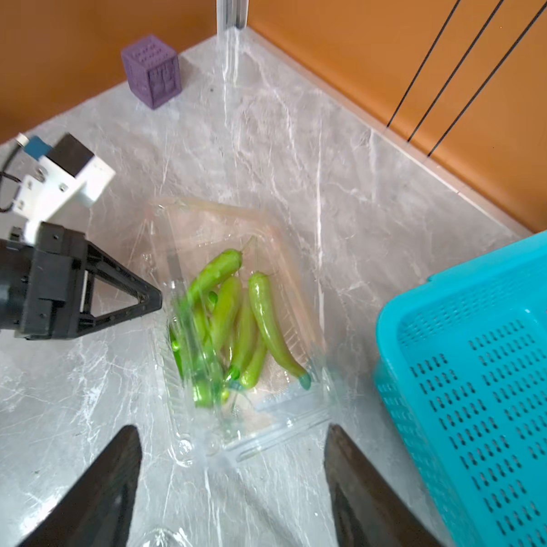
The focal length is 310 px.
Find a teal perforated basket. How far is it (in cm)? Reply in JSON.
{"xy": [512, 379], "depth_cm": 29.8}
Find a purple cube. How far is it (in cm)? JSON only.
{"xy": [155, 71], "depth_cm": 41.1}
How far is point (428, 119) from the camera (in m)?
0.423
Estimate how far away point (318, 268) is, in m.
0.347
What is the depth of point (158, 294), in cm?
25.9
